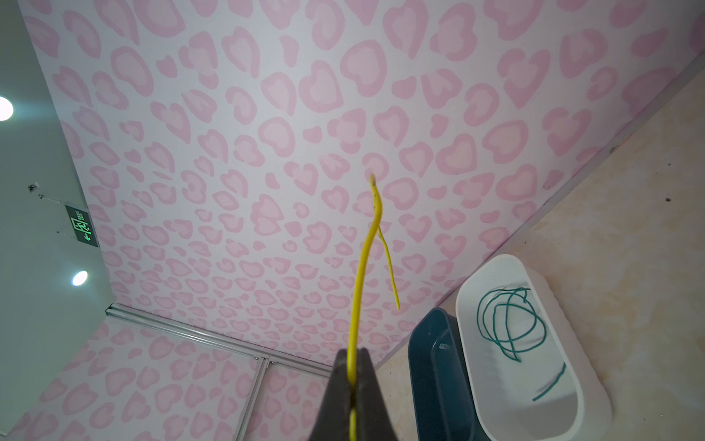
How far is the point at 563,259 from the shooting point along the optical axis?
15.52 inches

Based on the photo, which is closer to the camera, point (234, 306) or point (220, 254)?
point (220, 254)

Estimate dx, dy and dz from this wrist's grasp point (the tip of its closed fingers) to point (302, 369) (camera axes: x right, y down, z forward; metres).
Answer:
(-0.184, 0.482, 0.858)

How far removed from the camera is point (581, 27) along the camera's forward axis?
328mm

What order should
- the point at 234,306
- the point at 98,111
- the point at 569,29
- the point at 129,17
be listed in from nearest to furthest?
the point at 569,29 → the point at 129,17 → the point at 98,111 → the point at 234,306

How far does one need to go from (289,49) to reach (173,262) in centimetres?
65.5

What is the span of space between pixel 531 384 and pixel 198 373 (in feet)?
3.15

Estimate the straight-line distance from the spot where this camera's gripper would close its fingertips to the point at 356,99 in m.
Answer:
0.40

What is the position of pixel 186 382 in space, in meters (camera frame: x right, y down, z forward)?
(-0.544, 0.498, 0.817)

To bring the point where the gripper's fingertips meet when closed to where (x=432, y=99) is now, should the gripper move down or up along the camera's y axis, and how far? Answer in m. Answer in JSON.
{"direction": "up", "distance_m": 0.235}

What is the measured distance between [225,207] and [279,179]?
0.17 m

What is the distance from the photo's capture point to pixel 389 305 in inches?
28.37

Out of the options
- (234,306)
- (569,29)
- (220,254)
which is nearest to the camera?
(569,29)

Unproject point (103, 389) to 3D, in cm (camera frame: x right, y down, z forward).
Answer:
(-74.3, 47.0, 73.8)

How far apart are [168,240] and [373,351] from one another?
0.73 meters

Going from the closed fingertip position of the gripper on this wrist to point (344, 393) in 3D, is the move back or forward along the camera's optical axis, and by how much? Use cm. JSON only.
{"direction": "back", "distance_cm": 2.4}

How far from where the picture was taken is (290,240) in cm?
62.5

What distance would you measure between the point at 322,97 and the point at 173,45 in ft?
0.83

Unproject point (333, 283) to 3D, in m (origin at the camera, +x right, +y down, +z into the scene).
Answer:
(-0.047, 0.163, 0.696)

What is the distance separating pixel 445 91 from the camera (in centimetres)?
39.0

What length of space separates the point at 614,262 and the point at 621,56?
267 millimetres

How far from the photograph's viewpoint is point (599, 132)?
39.9cm

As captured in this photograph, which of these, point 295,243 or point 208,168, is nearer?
point 208,168

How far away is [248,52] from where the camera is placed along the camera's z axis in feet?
1.29

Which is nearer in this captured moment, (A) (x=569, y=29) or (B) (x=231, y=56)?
(A) (x=569, y=29)

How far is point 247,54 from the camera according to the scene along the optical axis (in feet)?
1.30

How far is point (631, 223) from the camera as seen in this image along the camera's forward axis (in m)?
0.33
